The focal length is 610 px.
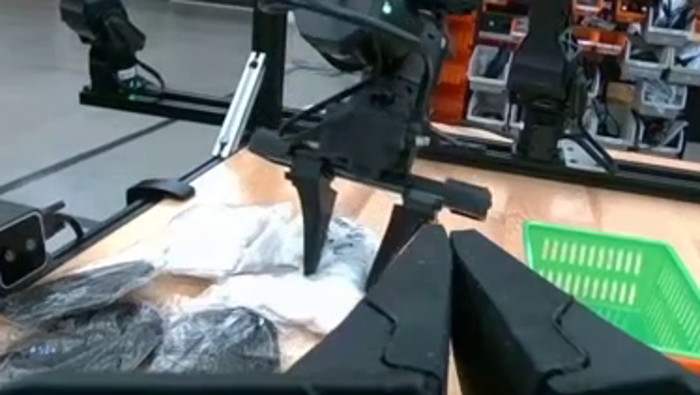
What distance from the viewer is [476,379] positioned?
8.4 centimetres

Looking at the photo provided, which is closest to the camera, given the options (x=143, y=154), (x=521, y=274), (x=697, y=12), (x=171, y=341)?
(x=521, y=274)

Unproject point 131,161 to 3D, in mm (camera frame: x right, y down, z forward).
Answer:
(-1074, -182, 3063)

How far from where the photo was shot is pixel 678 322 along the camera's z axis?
1.334 feet

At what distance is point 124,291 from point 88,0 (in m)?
0.559

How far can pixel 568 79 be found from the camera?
2.267 feet

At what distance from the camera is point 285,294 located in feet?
1.422

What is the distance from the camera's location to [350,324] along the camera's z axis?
7.0 cm

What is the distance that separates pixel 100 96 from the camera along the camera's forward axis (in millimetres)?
915

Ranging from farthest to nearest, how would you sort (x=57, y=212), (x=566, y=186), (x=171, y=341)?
1. (x=566, y=186)
2. (x=57, y=212)
3. (x=171, y=341)

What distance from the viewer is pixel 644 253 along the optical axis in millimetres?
464

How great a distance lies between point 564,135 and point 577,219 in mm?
188

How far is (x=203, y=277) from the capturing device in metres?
0.469

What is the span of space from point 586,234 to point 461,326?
418mm

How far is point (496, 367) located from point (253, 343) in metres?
0.331

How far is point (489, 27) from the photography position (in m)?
2.552

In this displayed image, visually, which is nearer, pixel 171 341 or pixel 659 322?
pixel 171 341

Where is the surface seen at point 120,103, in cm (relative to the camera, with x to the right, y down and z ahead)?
(-34.1, -14.1, 91.7)

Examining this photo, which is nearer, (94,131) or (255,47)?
(255,47)

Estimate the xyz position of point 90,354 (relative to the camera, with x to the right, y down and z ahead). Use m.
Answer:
(-0.148, 0.089, 0.365)

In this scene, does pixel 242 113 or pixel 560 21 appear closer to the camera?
pixel 560 21

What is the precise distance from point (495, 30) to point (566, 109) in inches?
76.69

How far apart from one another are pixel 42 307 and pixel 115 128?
11.000ft
